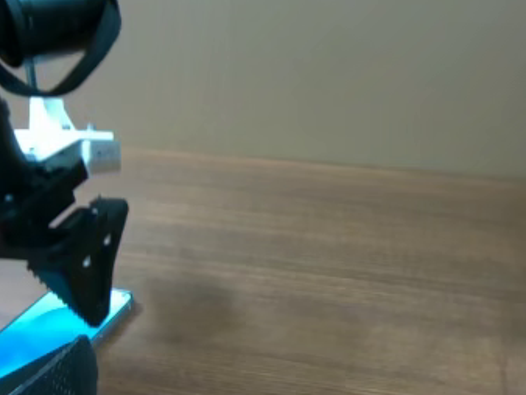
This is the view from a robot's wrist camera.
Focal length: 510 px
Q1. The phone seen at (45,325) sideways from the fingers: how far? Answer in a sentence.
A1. Measured sideways from the fingers, the position of the phone seen at (45,325) is 209 millimetres left.

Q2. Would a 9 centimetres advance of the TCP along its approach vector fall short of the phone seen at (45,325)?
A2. Yes.

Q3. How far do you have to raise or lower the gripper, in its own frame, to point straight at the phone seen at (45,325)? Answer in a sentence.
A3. The TCP, moving up or down in the gripper's own frame to center on the phone seen at (45,325), needs to go 167 millimetres down.

